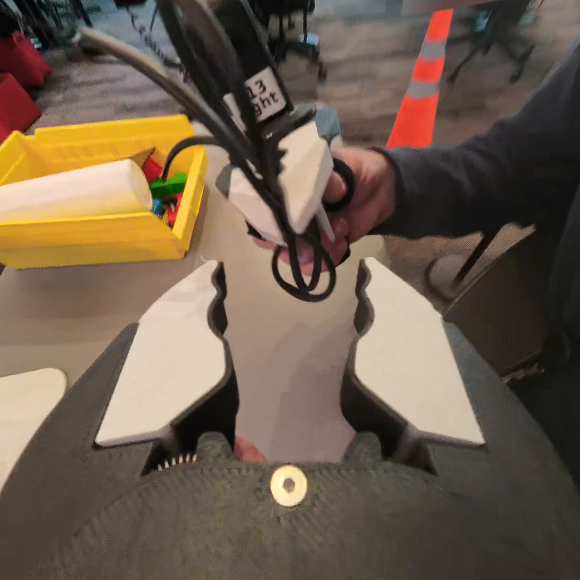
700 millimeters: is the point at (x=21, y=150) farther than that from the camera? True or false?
False
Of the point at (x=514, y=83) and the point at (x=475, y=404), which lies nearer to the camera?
The point at (x=475, y=404)
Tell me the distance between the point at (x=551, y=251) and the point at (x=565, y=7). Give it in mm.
About 3859 millimeters
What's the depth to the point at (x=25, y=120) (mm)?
About 2085 millimeters
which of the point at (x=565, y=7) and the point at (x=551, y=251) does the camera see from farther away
The point at (x=565, y=7)
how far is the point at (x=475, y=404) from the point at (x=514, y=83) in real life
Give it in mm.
About 2777 millimeters
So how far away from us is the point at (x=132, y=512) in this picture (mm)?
About 47 millimeters
